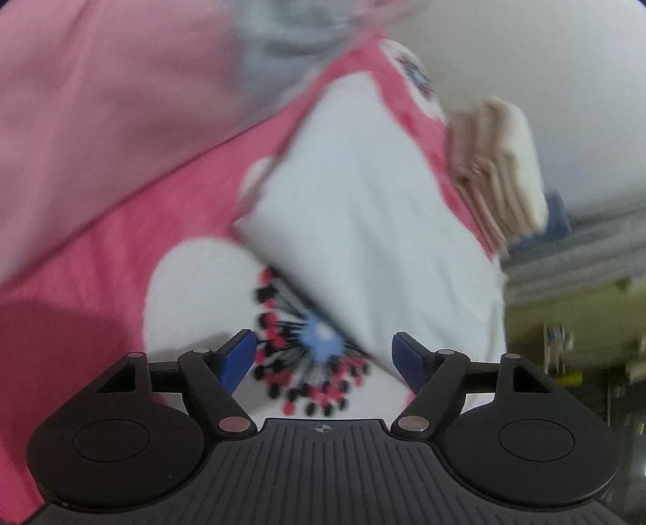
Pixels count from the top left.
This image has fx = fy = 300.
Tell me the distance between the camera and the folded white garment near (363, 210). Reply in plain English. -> About 0.246 metres from the camera.
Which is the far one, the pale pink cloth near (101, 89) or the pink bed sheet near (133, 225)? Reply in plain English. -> The pink bed sheet is further away.
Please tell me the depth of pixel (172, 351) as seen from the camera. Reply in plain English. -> I'd estimate 0.134 metres.
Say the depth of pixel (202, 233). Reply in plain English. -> Pixel (202, 233) sits about 0.156 metres away.
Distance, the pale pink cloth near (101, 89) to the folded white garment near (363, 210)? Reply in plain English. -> I get 0.207 metres.
